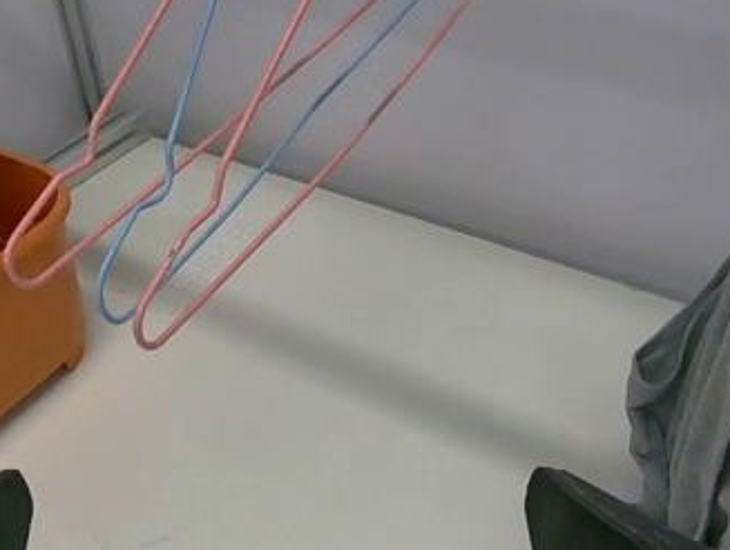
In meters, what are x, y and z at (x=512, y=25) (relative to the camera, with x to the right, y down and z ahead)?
(0.128, -0.218, 0.824)

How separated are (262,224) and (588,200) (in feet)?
1.121

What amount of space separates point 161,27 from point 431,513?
2.256 ft

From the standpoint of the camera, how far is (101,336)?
83.0cm

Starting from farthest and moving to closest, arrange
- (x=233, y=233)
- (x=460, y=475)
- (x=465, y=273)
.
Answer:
(x=233, y=233) → (x=465, y=273) → (x=460, y=475)

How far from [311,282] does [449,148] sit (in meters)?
0.199

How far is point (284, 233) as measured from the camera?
957mm

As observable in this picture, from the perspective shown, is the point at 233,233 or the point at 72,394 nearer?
the point at 72,394

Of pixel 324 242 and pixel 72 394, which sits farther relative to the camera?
pixel 324 242

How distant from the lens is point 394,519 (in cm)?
65.6

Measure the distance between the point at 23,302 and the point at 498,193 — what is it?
1.600ft

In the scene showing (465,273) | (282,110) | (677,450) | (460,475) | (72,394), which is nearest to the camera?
(677,450)

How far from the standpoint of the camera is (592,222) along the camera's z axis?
0.887 metres

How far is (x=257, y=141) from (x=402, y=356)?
1.307 ft

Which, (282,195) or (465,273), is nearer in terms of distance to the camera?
(465,273)

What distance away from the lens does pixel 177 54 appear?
1.072 metres

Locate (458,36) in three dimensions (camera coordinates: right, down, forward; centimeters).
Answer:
(8.5, -21.8, 85.8)

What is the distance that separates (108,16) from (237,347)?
522mm

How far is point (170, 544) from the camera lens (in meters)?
0.636

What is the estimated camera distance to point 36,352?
0.726 m

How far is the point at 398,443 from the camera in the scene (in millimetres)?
716

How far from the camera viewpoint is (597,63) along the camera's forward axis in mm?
803

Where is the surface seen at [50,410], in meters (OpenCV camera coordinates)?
(-0.282, 0.120, 0.750)
